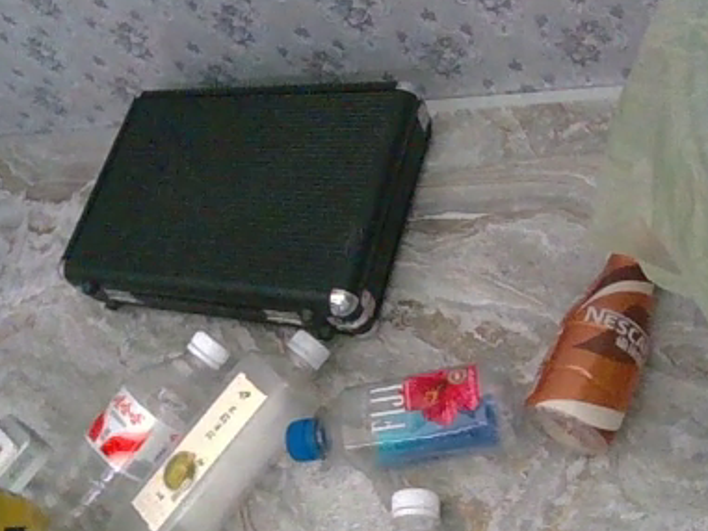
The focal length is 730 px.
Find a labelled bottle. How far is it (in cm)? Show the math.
Pixel: (181, 505)
Edges: (188, 426), (257, 478)
Apparent size = sqrt((257 - 188)^2 + (478 - 426)^2) = 86 px
Actual size: about 6.3 cm
Distance = focal length * actual size / apparent size = 730 * 6.3 / 86 = 53.5 cm
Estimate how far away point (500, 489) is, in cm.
48.7
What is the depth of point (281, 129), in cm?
60.7
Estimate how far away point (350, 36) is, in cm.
61.7
